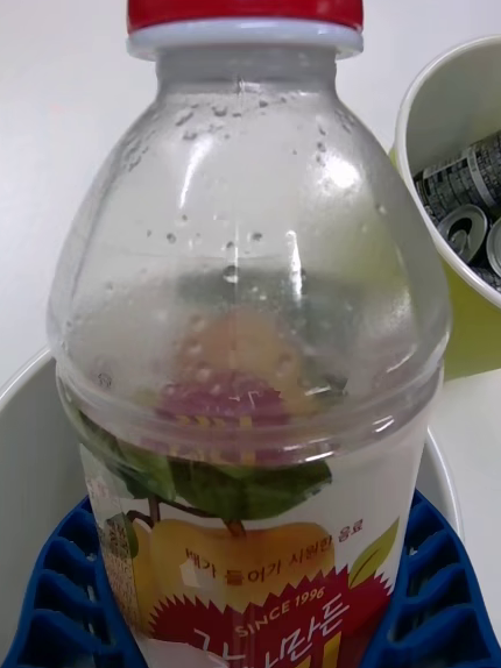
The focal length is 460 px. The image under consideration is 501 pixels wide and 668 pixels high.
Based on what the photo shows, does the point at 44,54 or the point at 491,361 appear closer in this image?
the point at 491,361

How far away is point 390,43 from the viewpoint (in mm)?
584

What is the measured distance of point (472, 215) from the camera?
33.1cm

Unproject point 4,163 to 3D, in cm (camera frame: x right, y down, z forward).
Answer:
(-25.0, -17.3, 46.5)

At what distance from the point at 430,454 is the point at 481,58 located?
256mm

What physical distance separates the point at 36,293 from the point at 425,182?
0.356 meters

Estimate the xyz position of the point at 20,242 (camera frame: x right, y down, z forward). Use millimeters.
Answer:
(-221, -88, 442)

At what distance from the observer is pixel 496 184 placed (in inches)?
12.81

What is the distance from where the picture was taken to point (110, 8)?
544mm

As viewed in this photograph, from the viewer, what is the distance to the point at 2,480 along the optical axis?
0.196 metres

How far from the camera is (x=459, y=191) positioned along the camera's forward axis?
1.122 feet

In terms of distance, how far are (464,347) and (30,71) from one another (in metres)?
0.526

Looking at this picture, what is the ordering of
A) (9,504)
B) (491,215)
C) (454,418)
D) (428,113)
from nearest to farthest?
(9,504) < (428,113) < (491,215) < (454,418)

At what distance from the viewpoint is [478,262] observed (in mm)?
313

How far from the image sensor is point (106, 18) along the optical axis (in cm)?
53.8

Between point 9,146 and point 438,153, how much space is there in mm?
415

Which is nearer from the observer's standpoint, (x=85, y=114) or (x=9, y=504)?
(x=9, y=504)

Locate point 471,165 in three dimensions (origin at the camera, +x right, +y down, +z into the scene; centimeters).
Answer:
(16.3, -12.5, 33.4)

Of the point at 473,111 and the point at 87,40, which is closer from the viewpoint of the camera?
the point at 473,111

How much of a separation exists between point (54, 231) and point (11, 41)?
0.814 ft

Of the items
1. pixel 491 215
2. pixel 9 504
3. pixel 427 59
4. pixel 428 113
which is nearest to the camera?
pixel 9 504

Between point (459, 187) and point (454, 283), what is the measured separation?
0.142m

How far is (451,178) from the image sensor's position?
0.345 m
